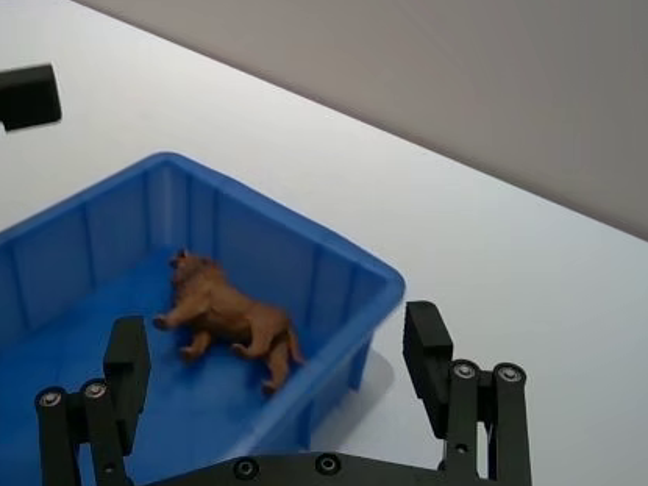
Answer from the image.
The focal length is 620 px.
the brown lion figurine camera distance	13.4 inches.
